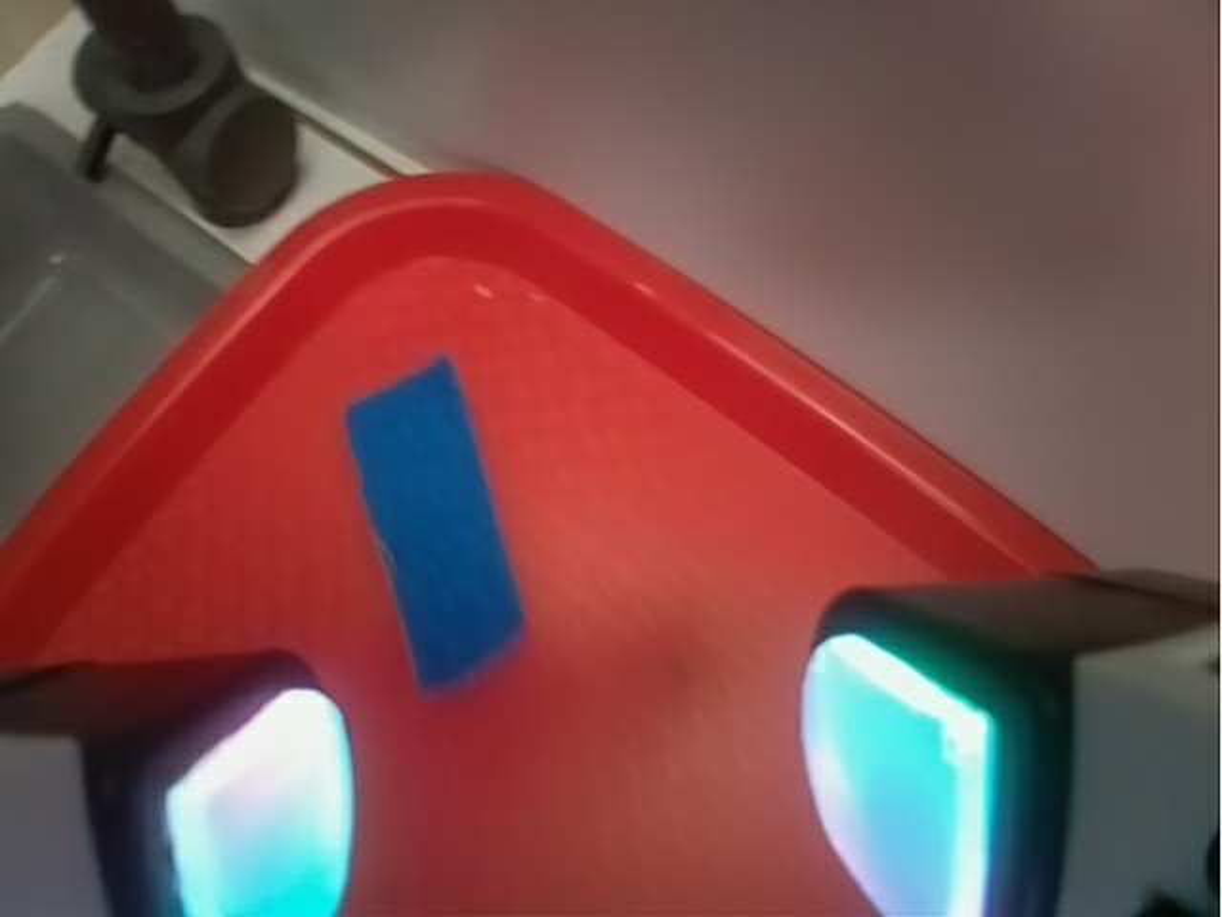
If the picture were mirrored vertically, on which side of the blue sponge would the sink faucet show up, right or left?
A: right B: left
B
After mirroring the image left-to-right, is the blue sponge on the left or right side?
A: left B: right
B
If you stood behind the camera looking the way it points, which hand would be on the side of the sink faucet: right or left?
A: left B: right
A
